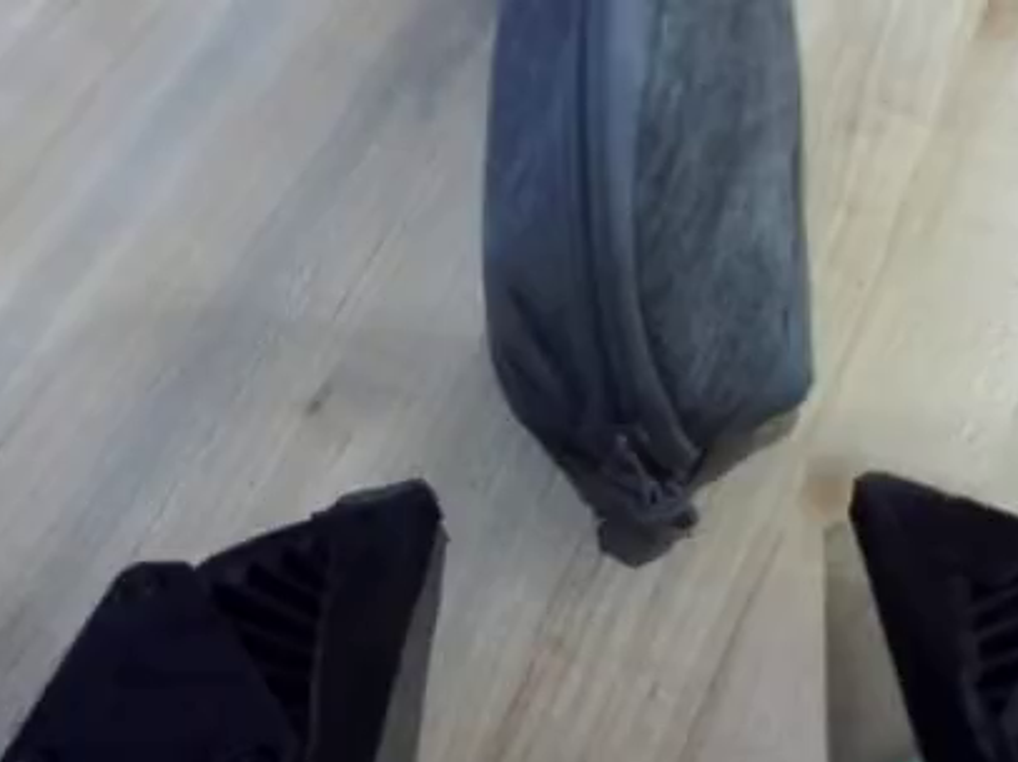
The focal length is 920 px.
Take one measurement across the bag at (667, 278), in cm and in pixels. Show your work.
Physical size ≈ 7.3 cm
Endpoints: (485, 287), (808, 272)
Size in the image = √((808 - 485)² + (287 - 272)²) = 323 px
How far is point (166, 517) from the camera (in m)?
0.217
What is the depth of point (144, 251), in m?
0.242
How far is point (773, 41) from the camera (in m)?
0.189
